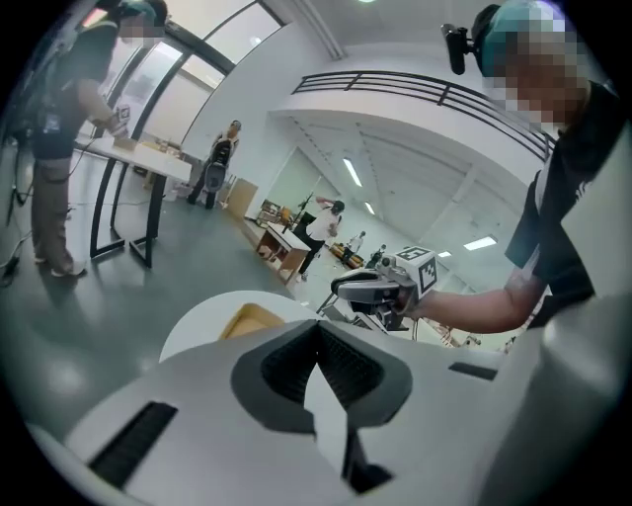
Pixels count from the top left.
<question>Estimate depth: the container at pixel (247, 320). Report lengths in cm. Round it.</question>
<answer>30cm</answer>
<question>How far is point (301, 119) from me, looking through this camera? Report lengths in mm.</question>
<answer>2720mm</answer>
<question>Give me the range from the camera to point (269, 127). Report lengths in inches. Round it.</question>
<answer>110in</answer>
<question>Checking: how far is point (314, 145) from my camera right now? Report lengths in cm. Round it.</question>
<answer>384cm</answer>
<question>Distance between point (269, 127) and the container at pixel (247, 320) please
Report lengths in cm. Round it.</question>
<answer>399cm</answer>
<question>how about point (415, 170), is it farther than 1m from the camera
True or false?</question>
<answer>true</answer>
